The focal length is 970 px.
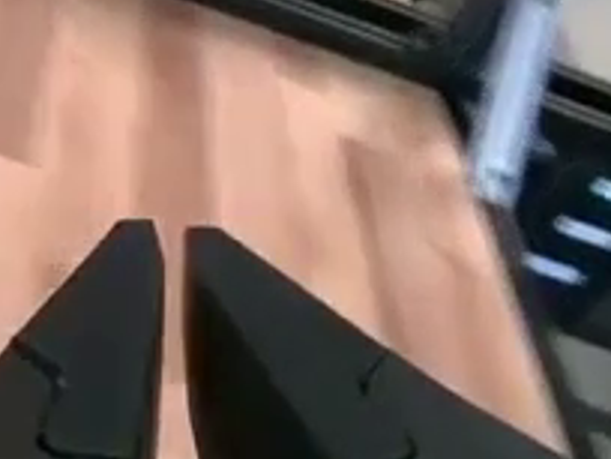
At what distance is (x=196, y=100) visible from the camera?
1.843 feet

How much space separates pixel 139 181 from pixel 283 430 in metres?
0.425

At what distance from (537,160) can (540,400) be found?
0.834 feet

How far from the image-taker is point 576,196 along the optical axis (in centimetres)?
77.4

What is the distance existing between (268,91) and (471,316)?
17.6 cm

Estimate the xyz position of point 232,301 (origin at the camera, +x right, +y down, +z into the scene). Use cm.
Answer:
(-0.7, 0.6, 8.8)

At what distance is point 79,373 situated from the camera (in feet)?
0.232

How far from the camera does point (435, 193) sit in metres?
0.620

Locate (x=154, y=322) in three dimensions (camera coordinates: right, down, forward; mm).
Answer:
(-13, 8, 83)

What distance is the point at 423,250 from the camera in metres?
0.573

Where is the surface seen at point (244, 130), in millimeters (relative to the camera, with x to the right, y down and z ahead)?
(-36, -57, 563)

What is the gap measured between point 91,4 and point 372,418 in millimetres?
545

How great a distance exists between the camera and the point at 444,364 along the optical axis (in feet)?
1.690

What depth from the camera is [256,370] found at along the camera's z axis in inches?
3.10

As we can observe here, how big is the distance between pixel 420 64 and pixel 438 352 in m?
0.247

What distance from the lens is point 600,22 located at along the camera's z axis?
10.240ft

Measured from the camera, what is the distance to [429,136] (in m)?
0.666
